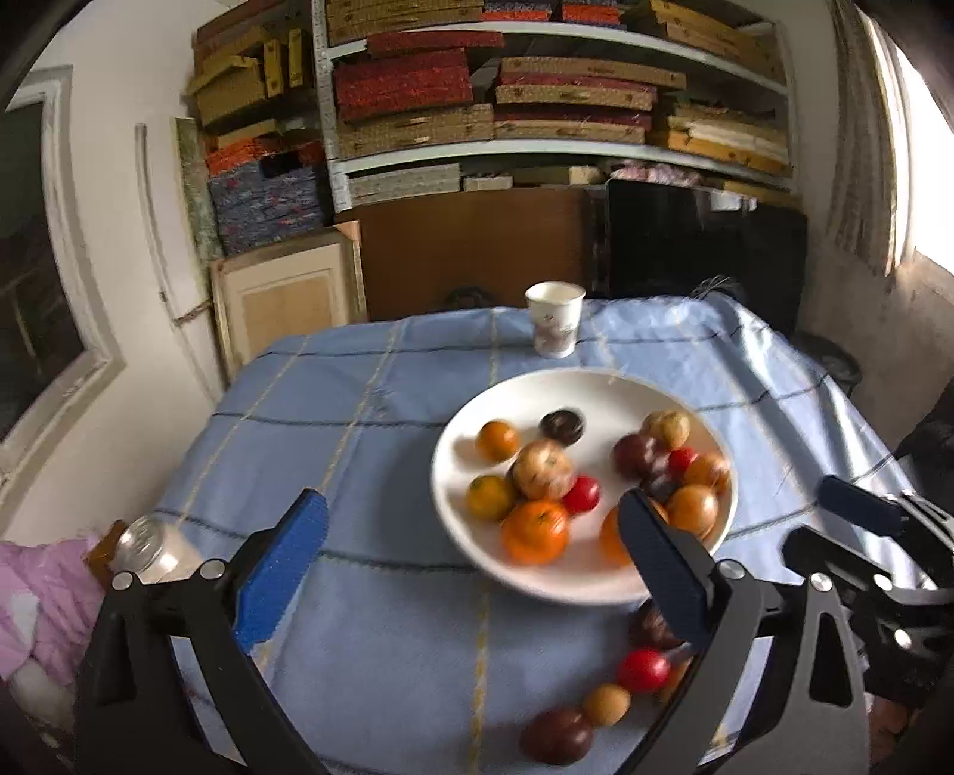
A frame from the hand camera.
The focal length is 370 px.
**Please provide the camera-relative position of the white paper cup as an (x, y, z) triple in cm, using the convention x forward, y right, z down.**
43.9, 10.4, -9.2

